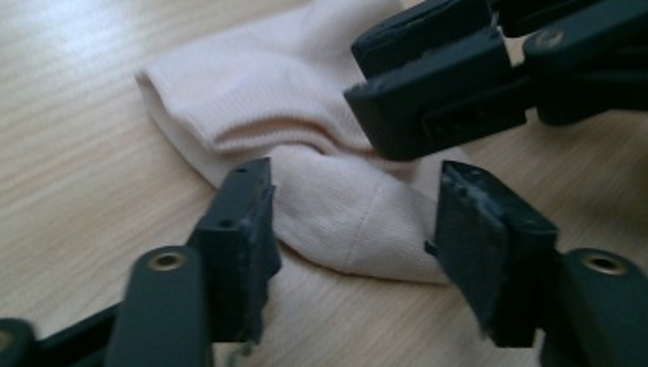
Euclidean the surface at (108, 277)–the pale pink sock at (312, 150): 6.2 cm
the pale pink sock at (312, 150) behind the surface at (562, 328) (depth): 4.8 cm
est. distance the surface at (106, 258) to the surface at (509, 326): 9.5 cm
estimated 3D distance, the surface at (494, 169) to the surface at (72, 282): 13.3 cm
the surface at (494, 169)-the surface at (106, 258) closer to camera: the surface at (106, 258)
